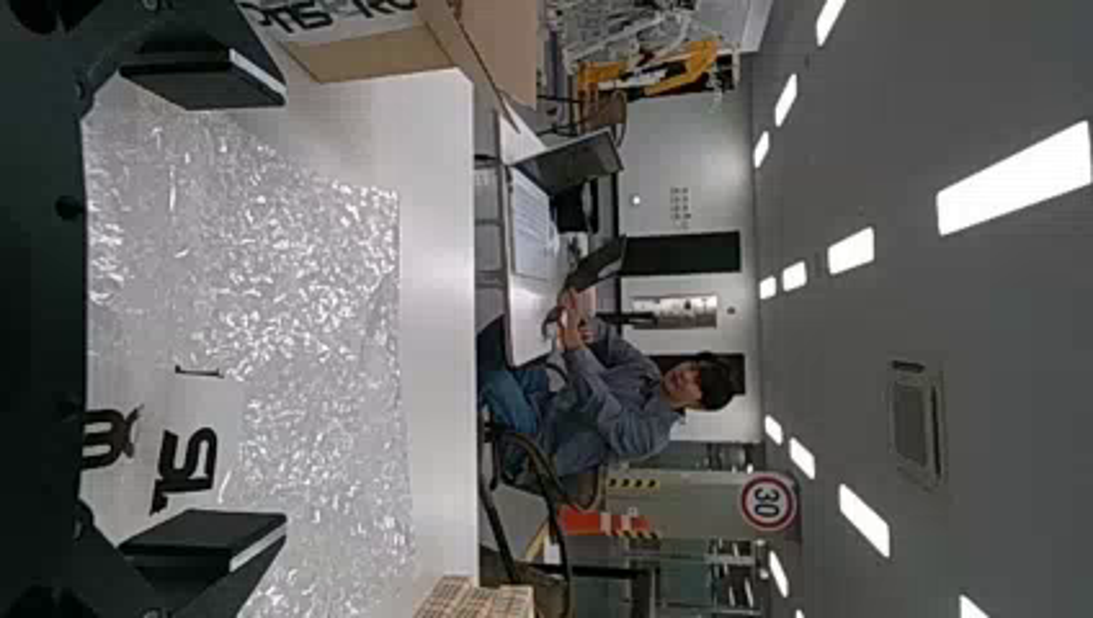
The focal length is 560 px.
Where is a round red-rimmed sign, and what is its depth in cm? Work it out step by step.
Location: (769, 498)
Opposite edges: (768, 475), (768, 531)
Size in pixels = 531 - 475 = 56 px
Real size ~ 46.7 cm
Depth = focal length * real size / size in pixels = 560 * 46.7 / 56 = 467.0 cm
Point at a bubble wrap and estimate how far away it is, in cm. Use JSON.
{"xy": [243, 269], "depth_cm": 24.7}
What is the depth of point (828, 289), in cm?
588.6
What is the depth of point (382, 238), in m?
0.373
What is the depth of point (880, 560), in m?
4.628
